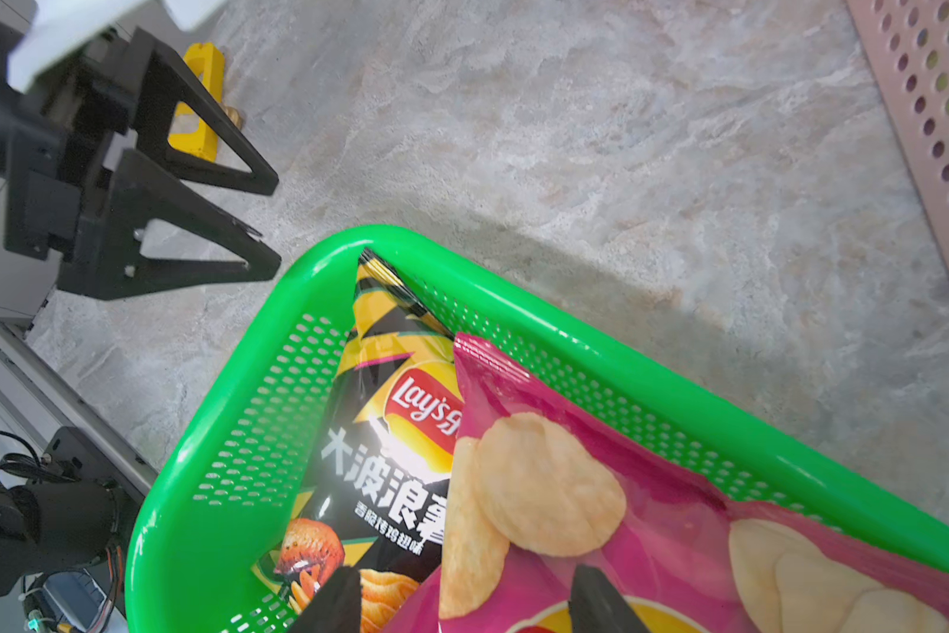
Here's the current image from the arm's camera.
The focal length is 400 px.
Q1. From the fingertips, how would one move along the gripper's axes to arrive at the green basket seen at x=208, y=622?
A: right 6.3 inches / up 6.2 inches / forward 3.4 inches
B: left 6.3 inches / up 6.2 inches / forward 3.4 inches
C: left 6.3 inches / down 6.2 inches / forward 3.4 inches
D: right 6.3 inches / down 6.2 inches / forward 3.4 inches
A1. C: left 6.3 inches / down 6.2 inches / forward 3.4 inches

